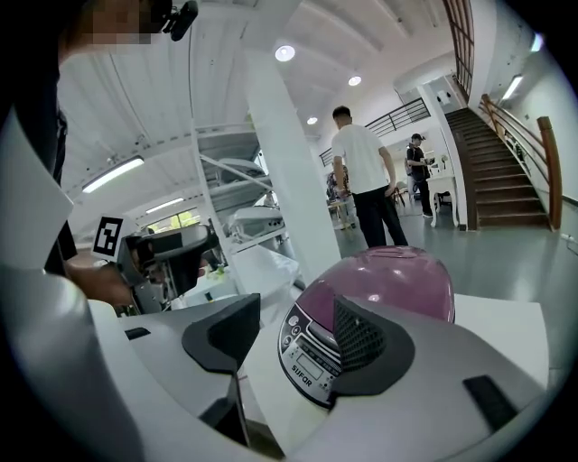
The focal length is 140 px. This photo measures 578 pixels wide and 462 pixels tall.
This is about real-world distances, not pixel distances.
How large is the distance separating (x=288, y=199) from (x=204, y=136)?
787 mm

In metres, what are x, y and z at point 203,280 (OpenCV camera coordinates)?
(-1.145, 0.623, 1.461)

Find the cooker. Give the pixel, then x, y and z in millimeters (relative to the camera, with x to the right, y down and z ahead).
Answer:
(384, 284), at (141, 86, 186)

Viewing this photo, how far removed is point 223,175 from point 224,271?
43.01 inches

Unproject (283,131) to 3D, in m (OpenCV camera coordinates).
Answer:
(-0.080, -0.644, 0.770)

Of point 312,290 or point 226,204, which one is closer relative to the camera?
point 312,290

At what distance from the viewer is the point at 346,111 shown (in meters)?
1.10

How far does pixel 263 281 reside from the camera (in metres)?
1.20

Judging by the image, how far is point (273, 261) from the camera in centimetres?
160.9

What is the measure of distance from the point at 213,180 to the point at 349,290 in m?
1.96

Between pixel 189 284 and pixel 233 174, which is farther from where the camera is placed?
pixel 233 174

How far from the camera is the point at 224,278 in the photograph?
139.1 cm

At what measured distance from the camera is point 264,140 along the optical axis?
0.83 m

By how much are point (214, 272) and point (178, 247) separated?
1.62 m

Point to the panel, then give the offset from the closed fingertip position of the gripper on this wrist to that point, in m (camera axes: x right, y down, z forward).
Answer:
(309, 351), offset (0.025, 0.104, 0.035)

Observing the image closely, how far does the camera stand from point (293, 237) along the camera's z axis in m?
0.94

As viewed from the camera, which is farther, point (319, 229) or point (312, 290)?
point (319, 229)

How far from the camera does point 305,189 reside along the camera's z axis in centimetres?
85.0

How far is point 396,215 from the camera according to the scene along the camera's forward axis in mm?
1215
